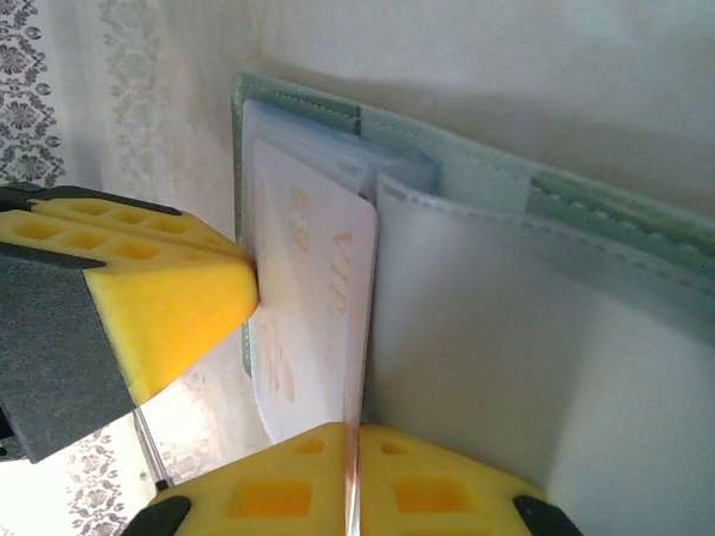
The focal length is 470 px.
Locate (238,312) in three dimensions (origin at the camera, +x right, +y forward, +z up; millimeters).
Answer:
(-31, 123, -12)

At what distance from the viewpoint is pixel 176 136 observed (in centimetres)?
22.4

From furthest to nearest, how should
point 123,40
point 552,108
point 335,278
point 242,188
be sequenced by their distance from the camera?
point 123,40 > point 242,188 > point 335,278 > point 552,108

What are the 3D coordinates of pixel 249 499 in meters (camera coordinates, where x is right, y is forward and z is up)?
(-0.016, 0.068, -0.034)

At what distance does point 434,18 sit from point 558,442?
6.7 centimetres

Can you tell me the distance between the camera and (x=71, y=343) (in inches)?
4.06

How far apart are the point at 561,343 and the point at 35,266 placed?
0.101 meters

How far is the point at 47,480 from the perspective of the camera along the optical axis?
2.084ft

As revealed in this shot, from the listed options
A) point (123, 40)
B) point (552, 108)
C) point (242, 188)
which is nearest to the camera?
point (552, 108)

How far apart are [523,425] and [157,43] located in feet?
0.793

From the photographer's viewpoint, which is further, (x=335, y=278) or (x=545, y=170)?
(x=335, y=278)

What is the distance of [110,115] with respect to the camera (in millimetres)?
399

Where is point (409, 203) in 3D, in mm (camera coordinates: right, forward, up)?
(7, 68, 9)

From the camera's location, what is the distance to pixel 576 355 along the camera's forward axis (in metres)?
0.062

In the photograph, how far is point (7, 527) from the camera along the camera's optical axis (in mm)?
619

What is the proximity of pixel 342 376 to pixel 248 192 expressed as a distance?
5.6 centimetres

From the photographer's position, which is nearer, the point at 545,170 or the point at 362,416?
the point at 545,170

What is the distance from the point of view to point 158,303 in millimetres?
107

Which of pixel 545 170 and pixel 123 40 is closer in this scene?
pixel 545 170

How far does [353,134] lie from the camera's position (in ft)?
0.309

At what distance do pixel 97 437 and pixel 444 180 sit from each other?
743 mm

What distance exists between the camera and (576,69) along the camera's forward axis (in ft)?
0.190
